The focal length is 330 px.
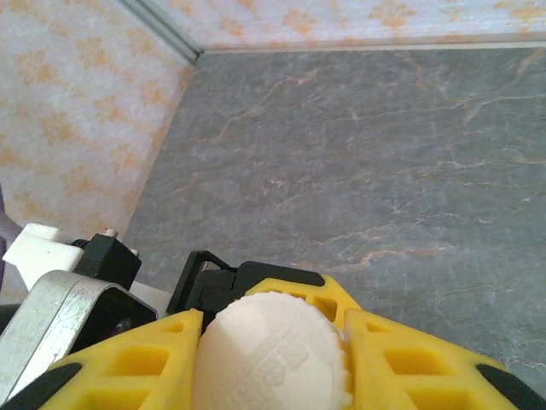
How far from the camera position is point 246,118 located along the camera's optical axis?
1.804ft

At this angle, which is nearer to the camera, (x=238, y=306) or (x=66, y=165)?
(x=238, y=306)

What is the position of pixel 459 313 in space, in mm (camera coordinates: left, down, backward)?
(-180, 109, -325)

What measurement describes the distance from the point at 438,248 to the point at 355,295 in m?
0.104

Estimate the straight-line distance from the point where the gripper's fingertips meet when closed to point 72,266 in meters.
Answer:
0.075

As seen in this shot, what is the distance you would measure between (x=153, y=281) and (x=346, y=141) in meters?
0.382

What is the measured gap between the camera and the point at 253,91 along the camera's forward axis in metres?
0.559

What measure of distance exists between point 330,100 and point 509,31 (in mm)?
218

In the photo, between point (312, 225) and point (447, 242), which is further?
point (312, 225)

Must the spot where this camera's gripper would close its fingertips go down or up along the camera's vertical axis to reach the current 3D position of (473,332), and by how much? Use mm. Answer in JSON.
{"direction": "down", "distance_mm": 89}

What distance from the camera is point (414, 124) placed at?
40.2 centimetres

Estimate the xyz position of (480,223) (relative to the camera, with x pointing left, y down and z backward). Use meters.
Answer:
(-0.208, 0.022, -0.337)

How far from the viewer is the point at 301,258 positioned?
42.8cm

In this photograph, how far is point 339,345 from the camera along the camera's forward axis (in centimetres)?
7.7

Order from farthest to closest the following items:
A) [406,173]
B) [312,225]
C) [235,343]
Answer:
[312,225]
[406,173]
[235,343]

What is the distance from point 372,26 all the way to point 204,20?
12.04 inches

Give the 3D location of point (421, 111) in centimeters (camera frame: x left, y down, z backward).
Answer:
(-17.6, -11.0, -40.2)

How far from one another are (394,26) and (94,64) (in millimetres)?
489

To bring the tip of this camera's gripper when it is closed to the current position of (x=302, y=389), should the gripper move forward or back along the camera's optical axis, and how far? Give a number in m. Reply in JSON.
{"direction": "back", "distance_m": 0.021}

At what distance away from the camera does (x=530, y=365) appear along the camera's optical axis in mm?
288

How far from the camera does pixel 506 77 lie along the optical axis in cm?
36.4

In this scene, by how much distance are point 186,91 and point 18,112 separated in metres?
0.277

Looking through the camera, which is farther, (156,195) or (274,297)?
(156,195)

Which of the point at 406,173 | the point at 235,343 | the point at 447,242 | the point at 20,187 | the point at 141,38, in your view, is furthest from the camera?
the point at 141,38

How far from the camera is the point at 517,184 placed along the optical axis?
0.330m

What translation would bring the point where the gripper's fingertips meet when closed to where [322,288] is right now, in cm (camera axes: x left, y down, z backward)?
(-1.9, 0.1, -4.9)

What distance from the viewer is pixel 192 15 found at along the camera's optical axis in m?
0.593
